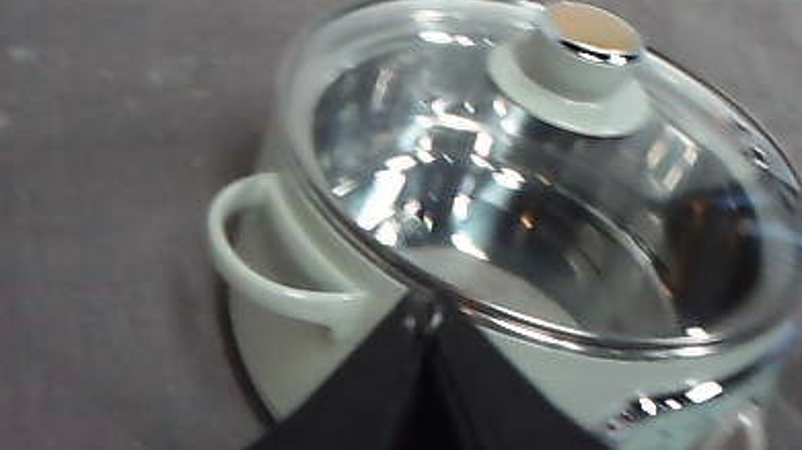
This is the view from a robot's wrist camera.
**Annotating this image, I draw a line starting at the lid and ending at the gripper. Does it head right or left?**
left

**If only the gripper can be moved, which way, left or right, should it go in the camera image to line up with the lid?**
right

